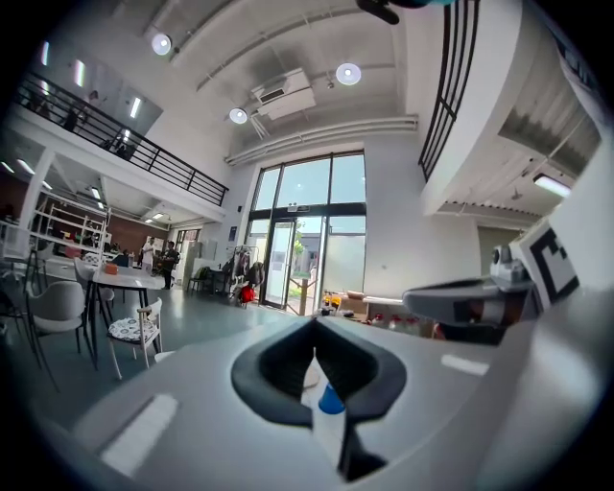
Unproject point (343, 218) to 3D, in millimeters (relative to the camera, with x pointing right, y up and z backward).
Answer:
(794, 653, -3473)

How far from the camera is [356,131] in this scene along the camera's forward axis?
3327 mm

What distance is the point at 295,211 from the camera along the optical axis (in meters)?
3.878

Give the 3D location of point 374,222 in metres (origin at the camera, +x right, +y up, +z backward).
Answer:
(1.331, 0.479, -2.894)

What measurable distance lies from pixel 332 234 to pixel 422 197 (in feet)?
7.140

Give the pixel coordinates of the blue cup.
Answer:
(330,402)

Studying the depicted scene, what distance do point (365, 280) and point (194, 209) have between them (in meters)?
4.985

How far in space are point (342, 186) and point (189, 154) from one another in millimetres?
4820

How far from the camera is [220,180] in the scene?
4.541m

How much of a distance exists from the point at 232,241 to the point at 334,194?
3.308 metres

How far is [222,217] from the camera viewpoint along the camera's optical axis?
177.75 inches

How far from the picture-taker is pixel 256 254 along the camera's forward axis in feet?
12.505

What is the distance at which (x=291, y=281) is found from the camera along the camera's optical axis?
3.595m

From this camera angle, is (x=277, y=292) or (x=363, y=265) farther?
(x=277, y=292)

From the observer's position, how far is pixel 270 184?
4.605m

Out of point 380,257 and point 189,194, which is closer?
point 380,257

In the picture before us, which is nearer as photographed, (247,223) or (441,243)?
(441,243)

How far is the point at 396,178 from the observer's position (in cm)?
287.5
